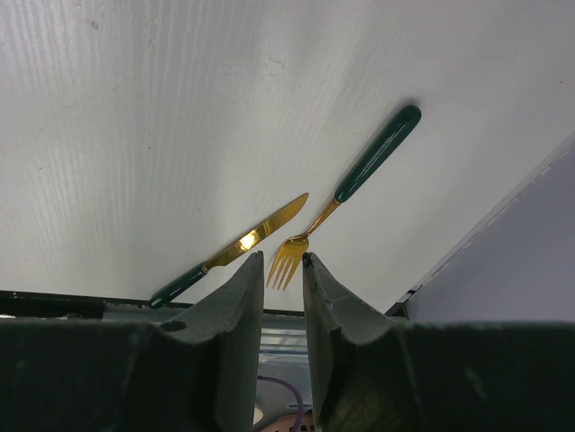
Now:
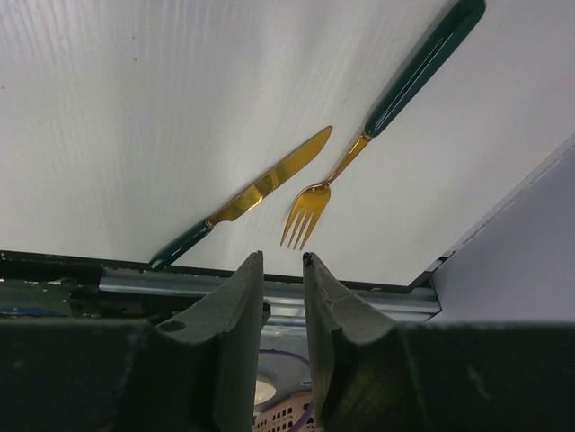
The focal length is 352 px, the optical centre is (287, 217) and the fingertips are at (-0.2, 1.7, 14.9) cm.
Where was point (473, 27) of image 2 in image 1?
[413, 128]
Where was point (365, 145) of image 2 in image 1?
[335, 208]
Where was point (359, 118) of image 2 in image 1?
[329, 188]
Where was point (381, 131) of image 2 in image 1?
[348, 198]
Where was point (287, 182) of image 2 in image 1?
[271, 235]
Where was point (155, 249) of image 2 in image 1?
[156, 289]
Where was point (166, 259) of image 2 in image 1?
[165, 298]
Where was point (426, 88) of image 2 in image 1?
[383, 165]
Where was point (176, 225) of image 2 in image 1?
[175, 269]
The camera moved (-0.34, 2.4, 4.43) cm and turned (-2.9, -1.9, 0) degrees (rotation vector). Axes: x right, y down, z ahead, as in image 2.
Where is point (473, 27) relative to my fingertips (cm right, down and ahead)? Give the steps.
Same point in image 1: (413, 128)
Lens distortion: small
Without the rotation = (413, 128) rotated by (2.9, 1.9, 0) degrees = (428, 108)
Shift in y = 108 - 27 = 81 px
Pixels from centre = 108 - 217 = -109 px
Depth = (focal length * move down - pixels from centre * move ahead) / shift = (352 * 2.4 - (-109) * 4.43) / 81 = (844.8 - (-482.87)) / 81 = 1327.67 / 81 = 16.4 cm
Right of the camera: about 8.8 cm
Down from the camera: about -9.0 cm
Offset = (right, down, depth) - fingertips = (8.8, -9.0, 16.4) - (-0.2, 1.7, 14.9) = (9.0, -10.7, 1.5) cm
Between the fingers? no
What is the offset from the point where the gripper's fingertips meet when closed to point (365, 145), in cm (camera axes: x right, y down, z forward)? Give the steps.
Same point in image 1: (335, 208)
Lens distortion: small
Without the rotation = (335, 208) rotated by (2.9, 1.9, 0) degrees = (347, 190)
Shift in y = 190 - 145 = 45 px
Pixels from centre = 190 - 217 = -27 px
Depth = (focal length * move down - pixels from centre * move ahead) / shift = (352 * 2.4 - (-27) * 4.43) / 45 = (844.8 - (-119.61)) / 45 = 964.41 / 45 = 21.4 cm
Right of the camera = (x - centre x) * depth / focal length = (365 - 287) * 21.4 / 352 = 4.7 cm
Down from the camera = (y - centre y) * depth / focal length = (145 - 217) * 21.4 / 352 = -4.4 cm
Offset = (right, down, depth) - fingertips = (4.7, -4.4, 21.4) - (-0.2, 1.7, 14.9) = (4.9, -6.1, 6.5) cm
Between the fingers? no
